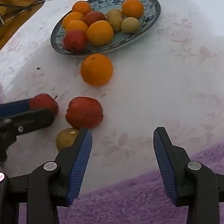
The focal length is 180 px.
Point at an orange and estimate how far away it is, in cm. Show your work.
Pixel: (96, 69)
Edges: (89, 55), (104, 85)
Size in pixels = √((104 - 89)² + (85 - 55)²) = 34 px
Actual size ≈ 3.5 cm
Depth = focal length · actual size / size in pixels = 180 · 3.5 / 34 = 18.5 cm
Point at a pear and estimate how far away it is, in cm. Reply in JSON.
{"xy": [66, 138], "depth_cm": 14.4}
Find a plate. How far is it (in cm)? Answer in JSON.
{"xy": [152, 15], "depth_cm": 24.4}
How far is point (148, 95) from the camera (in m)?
0.18
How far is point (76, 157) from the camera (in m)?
0.09
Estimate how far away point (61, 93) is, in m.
0.21
